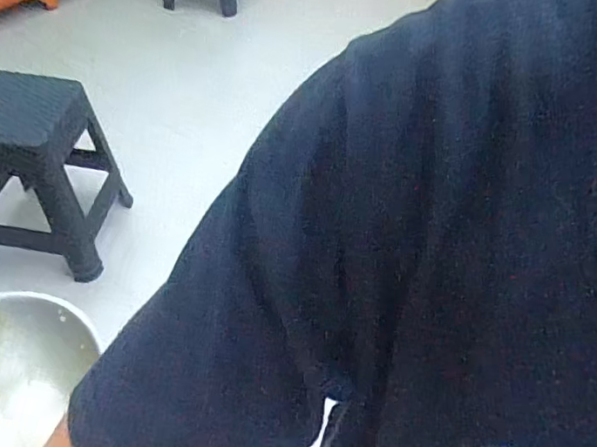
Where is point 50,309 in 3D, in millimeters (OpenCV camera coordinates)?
(-236, 82, 503)

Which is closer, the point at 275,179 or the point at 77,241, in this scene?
the point at 275,179

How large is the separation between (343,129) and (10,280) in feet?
5.505

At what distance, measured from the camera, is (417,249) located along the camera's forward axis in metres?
0.219

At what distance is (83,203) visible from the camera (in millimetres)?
1784

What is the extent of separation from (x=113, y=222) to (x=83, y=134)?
0.353 metres

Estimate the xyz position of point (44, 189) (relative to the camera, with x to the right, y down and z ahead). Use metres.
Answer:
(-0.725, -0.098, 1.506)

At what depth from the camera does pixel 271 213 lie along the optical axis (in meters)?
0.228

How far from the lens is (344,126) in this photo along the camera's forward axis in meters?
0.218

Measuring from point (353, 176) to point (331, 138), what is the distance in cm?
1.8

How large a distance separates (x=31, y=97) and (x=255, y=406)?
1.408 metres

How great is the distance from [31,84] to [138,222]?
1.920 feet

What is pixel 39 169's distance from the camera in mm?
1457

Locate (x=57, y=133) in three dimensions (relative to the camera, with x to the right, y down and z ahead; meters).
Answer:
(-0.647, -0.242, 1.412)

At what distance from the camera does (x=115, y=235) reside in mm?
1732

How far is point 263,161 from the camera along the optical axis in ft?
0.730

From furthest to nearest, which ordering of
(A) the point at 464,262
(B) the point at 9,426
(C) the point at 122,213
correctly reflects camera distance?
(C) the point at 122,213 → (B) the point at 9,426 → (A) the point at 464,262

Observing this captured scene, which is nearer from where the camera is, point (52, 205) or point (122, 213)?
point (52, 205)

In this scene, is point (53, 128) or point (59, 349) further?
point (53, 128)

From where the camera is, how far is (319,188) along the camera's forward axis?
8.83 inches

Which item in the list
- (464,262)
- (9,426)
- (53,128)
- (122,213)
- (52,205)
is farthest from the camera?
(122,213)

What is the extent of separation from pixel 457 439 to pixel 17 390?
1.530 feet

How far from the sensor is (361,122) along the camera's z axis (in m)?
0.217
